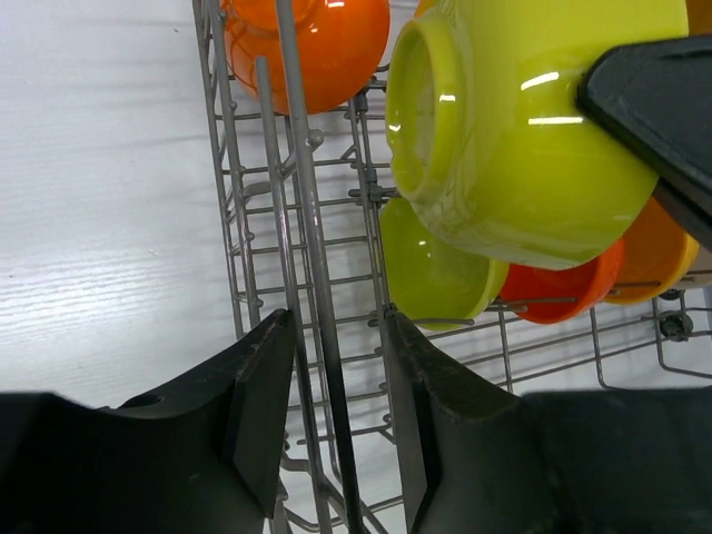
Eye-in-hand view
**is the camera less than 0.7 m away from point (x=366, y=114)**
yes

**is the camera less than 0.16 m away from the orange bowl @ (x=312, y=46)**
no

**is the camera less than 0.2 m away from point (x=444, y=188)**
yes

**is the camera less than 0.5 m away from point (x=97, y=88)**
yes

